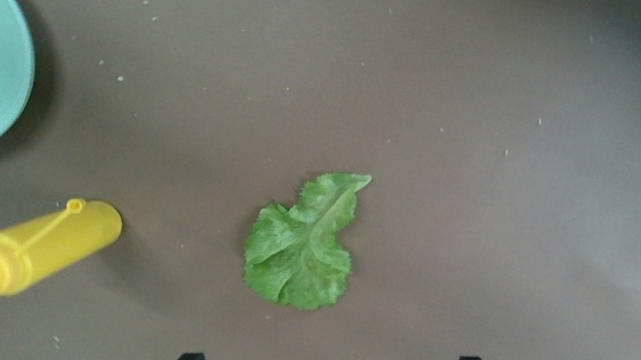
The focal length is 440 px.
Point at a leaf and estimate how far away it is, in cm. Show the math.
Location: (297, 263)
Edge pixels: (288, 303), (315, 180)
Apparent size = √((315 − 288)² + (303 − 180)²) = 126 px
Real size ≈ 13.9 cm
Distance from the camera = focal length × real size ÷ apparent size = 440 × 13.9 ÷ 126 = 48.5 cm
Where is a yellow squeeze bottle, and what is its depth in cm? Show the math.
Location: (37, 248)
Edge pixels: (39, 218), (65, 267)
Apparent size = √((65 − 39)² + (267 − 218)²) = 55 px
Real size ≈ 4.6 cm
Distance from the camera = focal length × real size ÷ apparent size = 440 × 4.6 ÷ 55 = 36.8 cm
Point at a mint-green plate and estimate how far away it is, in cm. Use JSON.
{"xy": [16, 60], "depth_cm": 41.3}
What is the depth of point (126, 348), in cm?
49.0
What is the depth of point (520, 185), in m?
0.467
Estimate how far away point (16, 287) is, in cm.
32.7
